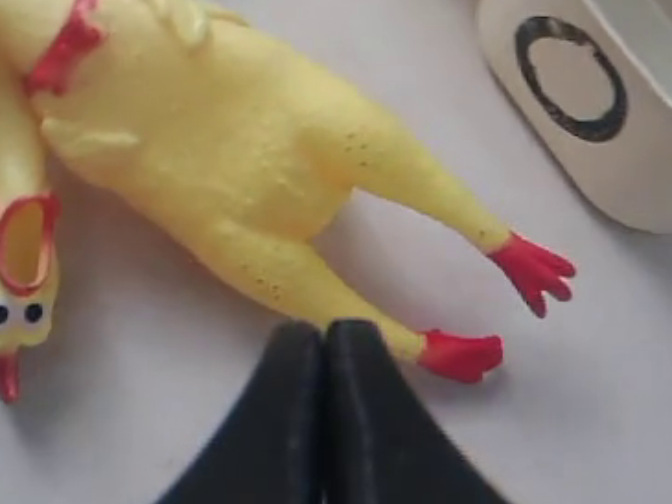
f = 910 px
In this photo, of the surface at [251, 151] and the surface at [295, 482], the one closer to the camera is the surface at [295, 482].
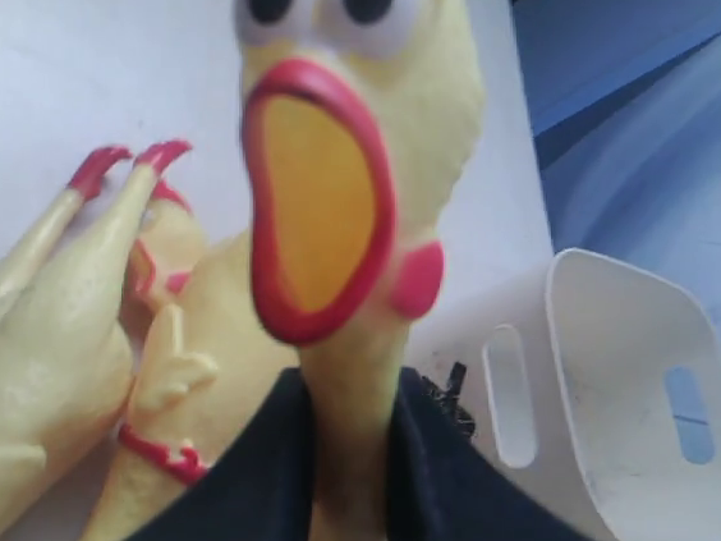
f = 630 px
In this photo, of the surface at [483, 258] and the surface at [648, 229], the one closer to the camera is the surface at [483, 258].
